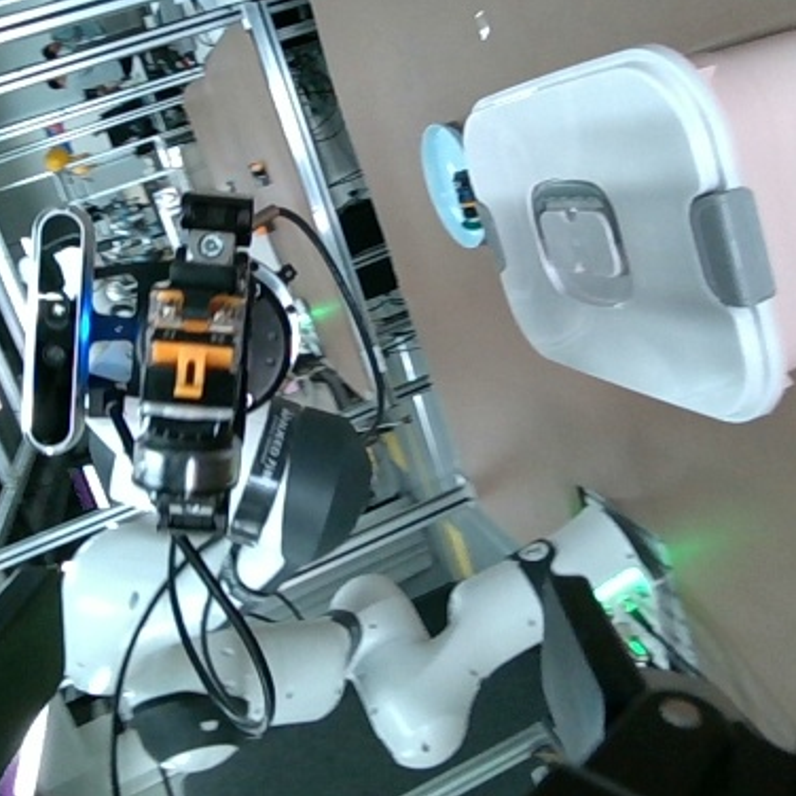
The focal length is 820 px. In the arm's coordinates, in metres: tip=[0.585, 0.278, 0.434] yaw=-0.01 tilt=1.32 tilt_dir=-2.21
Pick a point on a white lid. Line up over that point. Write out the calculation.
White lid: at (593, 157)
Going straight down, the gripper lands: right of the picture
Offset right in the picture: about -0.231 m
Offset up in the picture: about -0.247 m
Picture right, in the arm's axes = (cos(yaw), sin(yaw)) = (cos(-0.01), sin(-0.01)) = (1.000, -0.010)
Picture up, in the arm's axes = (-sin(yaw), cos(yaw)) = (0.010, 1.000)
Move = offset right * picture right + offset up * picture up = -0.231 * (1.000, -0.010) + (-0.247) * (0.010, 1.000) = (-0.233, -0.245) m
New position = tip + move = (0.585, 0.278) + (-0.233, -0.245) = (0.352, 0.033) m
Distance to move = sqrt((-0.233)^2 + (-0.245)^2) = 0.338 m
Lined up to begin with (within 0.02 m)? 0.338 >= 0.02, so no
